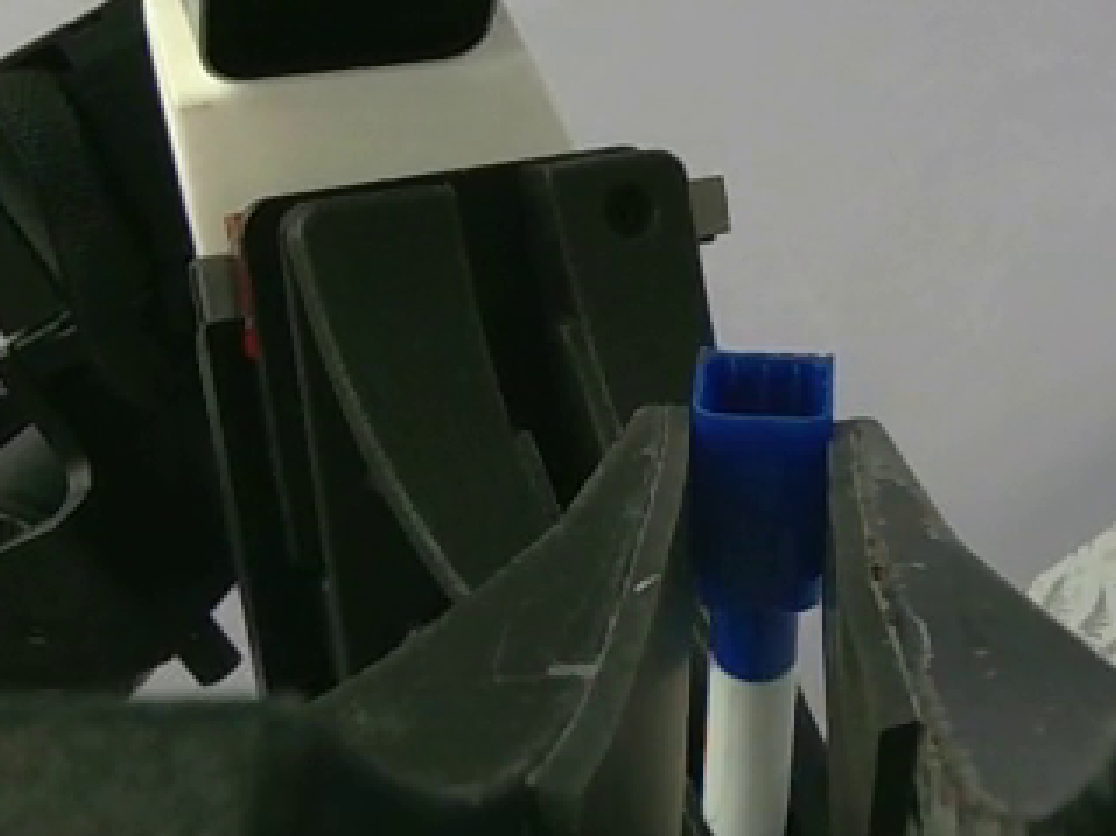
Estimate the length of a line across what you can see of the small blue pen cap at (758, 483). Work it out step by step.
Real span ≈ 3.2 cm
Endpoints: (751, 676), (763, 355)
Span in pixels = √((763 − 751)² + (676 − 355)²) = 321 px
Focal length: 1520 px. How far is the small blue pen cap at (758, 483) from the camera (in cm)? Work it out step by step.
Distance = focal length × real span ÷ span in pixels = 1520 × 3.2 ÷ 321 = 15.2 cm
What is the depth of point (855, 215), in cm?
80.1
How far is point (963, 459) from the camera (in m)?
0.838
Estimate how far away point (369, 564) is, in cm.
19.6
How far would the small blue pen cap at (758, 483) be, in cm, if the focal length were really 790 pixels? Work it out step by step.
Distance = focal length × real span ÷ span in pixels = 790 × 3.2 ÷ 321 = 7.9 cm
